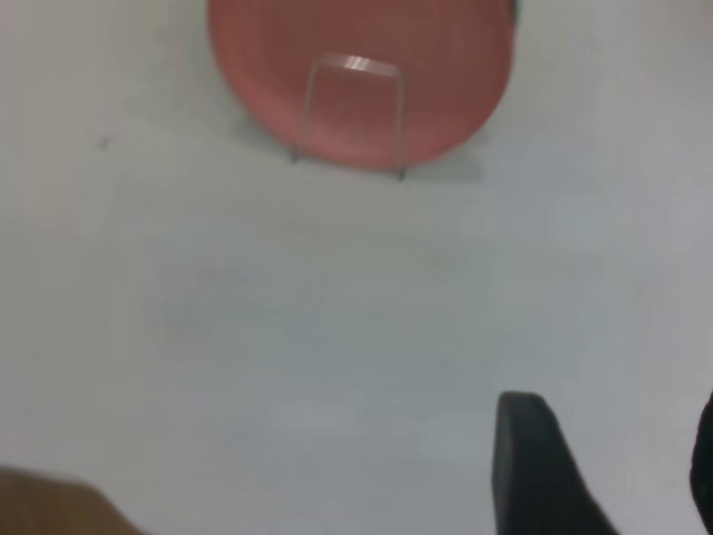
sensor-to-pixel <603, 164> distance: 21 in
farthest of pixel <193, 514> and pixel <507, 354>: Pixel <507, 354>
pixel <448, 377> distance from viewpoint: 18 in
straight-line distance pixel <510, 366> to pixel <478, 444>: 2 in
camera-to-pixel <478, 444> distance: 17 in
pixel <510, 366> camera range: 18 in
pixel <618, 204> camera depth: 21 in
